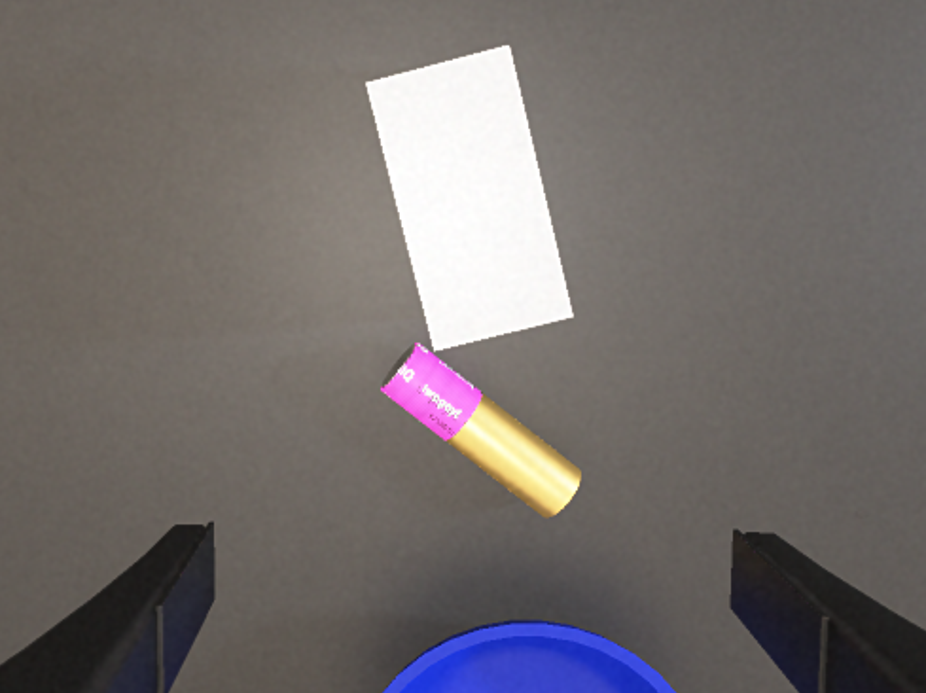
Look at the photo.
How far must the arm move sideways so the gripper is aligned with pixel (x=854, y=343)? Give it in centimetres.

The horizontal offset in the image from the tool tip to pixel (x=854, y=343) is 9.8 centimetres right.

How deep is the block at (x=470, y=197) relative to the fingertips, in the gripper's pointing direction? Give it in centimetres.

Along the tool axis, the block at (x=470, y=197) sits beyond the tool tip by 3.7 centimetres.

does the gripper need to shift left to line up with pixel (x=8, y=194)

Yes

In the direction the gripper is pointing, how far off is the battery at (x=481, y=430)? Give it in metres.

Along the gripper's pointing direction, the battery at (x=481, y=430) lies ahead of the fingertips by 0.064 metres.

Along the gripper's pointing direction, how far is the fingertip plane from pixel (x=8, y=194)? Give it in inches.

Only counting the approach direction, pixel (x=8, y=194) is forward of the fingertip plane by 3.0 inches.

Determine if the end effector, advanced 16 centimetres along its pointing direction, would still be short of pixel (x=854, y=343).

No

